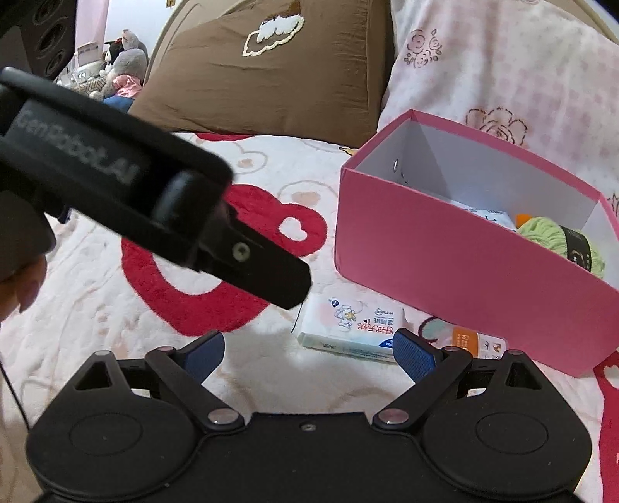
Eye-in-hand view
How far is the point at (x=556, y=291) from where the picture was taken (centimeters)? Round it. 15cm
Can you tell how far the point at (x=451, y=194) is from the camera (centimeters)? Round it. 35cm
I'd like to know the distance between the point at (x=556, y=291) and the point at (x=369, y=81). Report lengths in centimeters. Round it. 42cm
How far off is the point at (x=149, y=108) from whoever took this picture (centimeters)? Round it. 53cm
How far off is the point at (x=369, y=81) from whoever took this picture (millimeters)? 397mm
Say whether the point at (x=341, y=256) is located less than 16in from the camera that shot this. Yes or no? Yes
